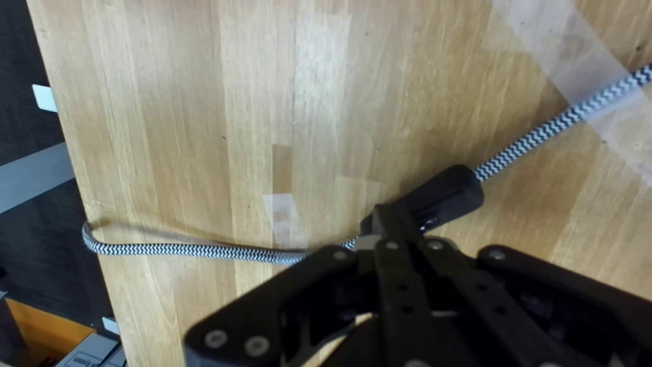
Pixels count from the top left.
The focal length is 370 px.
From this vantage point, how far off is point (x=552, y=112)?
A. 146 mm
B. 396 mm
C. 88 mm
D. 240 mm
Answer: A
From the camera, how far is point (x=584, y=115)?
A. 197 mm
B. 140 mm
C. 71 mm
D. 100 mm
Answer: B
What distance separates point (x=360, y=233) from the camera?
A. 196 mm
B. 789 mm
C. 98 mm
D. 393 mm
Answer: A
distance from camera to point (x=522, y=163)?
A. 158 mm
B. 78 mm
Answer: A
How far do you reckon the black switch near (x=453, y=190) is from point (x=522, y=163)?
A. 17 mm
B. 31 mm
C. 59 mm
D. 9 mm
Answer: B
